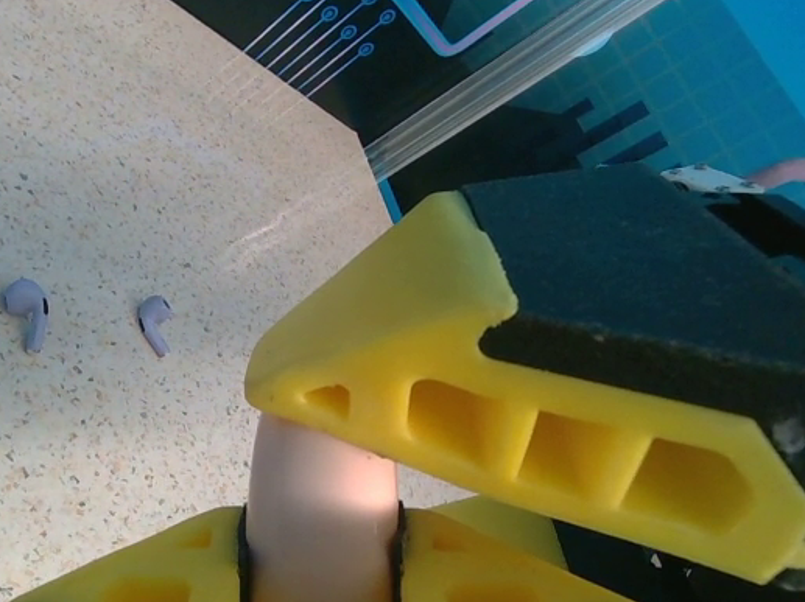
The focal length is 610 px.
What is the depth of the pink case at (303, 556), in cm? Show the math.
True span ~ 1.8 cm
Opposite edges: (249, 553), (390, 563)
Apparent span = sqrt((390 - 249)**2 + (563 - 553)**2) = 141 px
Distance from the camera = focal length * true span / apparent span = 610 * 1.8 / 141 = 7.8 cm
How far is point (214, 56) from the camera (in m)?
0.55
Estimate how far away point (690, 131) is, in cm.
64.0
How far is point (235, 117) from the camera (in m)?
0.53
